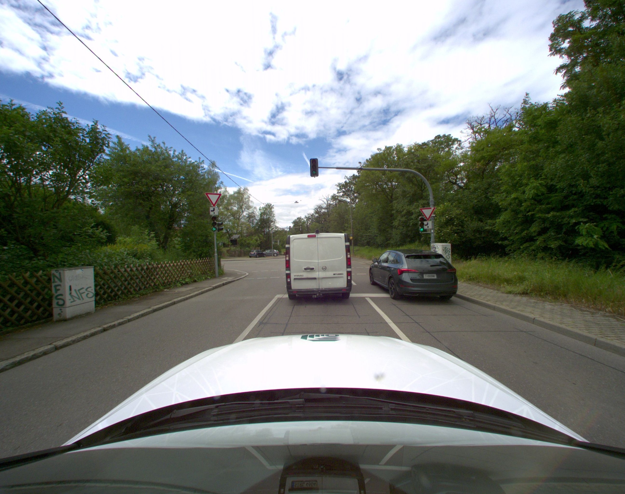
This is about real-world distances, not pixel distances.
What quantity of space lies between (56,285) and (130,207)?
21.6 ft

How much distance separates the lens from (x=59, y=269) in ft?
16.9

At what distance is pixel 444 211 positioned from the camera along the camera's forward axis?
16224 millimetres

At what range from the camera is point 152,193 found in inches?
440

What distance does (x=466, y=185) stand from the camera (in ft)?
58.7

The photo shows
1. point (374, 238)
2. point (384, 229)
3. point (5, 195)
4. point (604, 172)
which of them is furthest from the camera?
point (374, 238)

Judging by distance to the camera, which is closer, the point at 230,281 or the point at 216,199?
the point at 230,281

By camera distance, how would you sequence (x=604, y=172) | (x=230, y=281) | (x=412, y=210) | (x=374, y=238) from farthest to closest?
(x=374, y=238)
(x=412, y=210)
(x=230, y=281)
(x=604, y=172)

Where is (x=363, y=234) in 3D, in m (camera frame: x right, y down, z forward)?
(7.39, -1.69, 36.87)

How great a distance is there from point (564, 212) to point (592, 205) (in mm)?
939

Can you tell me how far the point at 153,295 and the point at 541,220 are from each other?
51.5 ft

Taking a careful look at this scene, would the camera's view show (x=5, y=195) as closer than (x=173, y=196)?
Yes

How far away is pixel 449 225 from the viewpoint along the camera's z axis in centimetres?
1608

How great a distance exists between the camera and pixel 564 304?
17.5 ft

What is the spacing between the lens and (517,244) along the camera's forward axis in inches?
474

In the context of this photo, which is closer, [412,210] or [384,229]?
[412,210]

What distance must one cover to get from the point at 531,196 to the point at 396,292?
28.2 feet

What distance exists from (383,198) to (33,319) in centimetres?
3085

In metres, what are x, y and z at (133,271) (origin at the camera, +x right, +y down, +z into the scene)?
(-5.72, 0.80, 7.31)

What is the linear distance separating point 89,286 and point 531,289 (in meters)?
11.3

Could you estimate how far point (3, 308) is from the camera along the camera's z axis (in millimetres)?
4651

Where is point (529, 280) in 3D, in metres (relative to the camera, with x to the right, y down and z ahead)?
(5.70, 0.92, 6.27)

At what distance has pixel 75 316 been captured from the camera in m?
5.22
